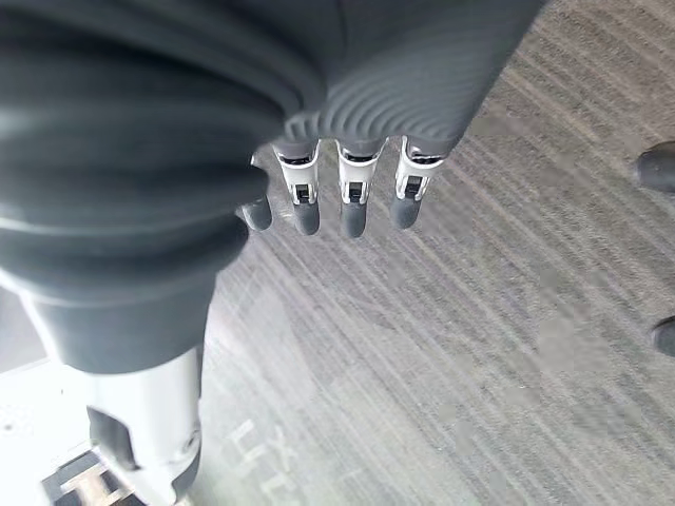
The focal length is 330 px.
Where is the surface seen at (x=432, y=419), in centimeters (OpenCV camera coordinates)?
(25.3, 34.1, 76.1)

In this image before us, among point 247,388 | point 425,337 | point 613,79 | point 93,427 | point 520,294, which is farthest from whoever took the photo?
point 247,388

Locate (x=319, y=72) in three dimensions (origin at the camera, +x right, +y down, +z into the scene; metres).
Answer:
(-0.001, -0.040, 0.068)

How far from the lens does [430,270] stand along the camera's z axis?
67.8 centimetres

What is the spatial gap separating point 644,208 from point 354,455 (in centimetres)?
85.9

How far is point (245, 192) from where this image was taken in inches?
2.68

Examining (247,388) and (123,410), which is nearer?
(123,410)

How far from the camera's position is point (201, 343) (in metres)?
0.07

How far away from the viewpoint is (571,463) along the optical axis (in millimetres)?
612

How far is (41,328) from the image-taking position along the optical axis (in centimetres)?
6.4

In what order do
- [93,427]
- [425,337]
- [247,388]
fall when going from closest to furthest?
[93,427] → [425,337] → [247,388]

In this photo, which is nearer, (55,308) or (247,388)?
(55,308)

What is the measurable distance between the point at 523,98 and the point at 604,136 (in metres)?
0.13

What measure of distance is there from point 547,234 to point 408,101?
0.59m

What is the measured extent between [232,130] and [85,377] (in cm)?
5.3

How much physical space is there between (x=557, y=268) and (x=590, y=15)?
0.37 meters

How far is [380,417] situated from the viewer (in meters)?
0.85

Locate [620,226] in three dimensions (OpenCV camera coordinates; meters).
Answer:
(0.447, -0.065, 0.499)

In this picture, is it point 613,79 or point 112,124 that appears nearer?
point 112,124

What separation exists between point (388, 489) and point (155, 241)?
1.05 metres

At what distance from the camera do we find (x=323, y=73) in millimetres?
68

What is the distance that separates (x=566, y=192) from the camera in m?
0.53

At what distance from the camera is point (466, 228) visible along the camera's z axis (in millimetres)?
619
